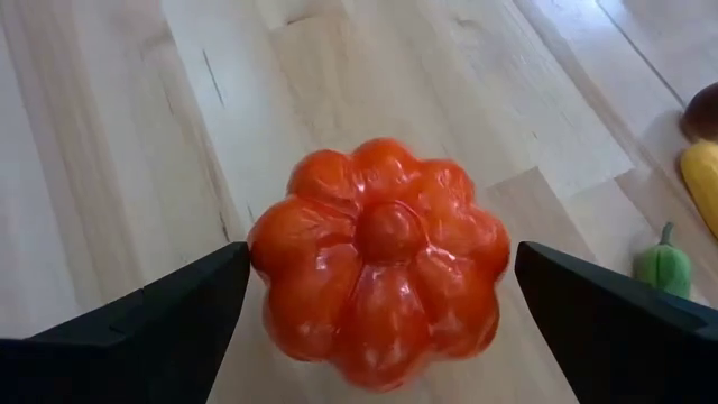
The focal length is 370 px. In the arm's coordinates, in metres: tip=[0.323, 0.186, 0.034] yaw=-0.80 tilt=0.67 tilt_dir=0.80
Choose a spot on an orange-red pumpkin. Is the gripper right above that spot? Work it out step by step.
Orange-red pumpkin: at (380, 260)
Going straight down, the gripper lands at: (392, 261)
Error right in the picture ≈ -0.004 m
Error up in the picture ≈ -0.001 m
Picture right, in the arm's axes = (cos(yaw), sin(yaw)) = (cos(-0.80), sin(-0.80)) = (0.697, -0.717)
Picture up, in the arm's axes = (-sin(yaw), cos(yaw)) = (0.717, 0.697)
Move = error right × picture right + error up × picture up = -0.004 × (0.697, -0.717) + (-0.001) × (0.717, 0.697) = (-0.004, 0.002) m
Goal = tip + move = (0.323, 0.186) + (-0.004, 0.002) = (0.319, 0.188) m
Distance to move = √((-0.004)² + 0.002²) = 0.004 m
Lined up (within 0.02 m)? 0.004 < 0.02, so yes
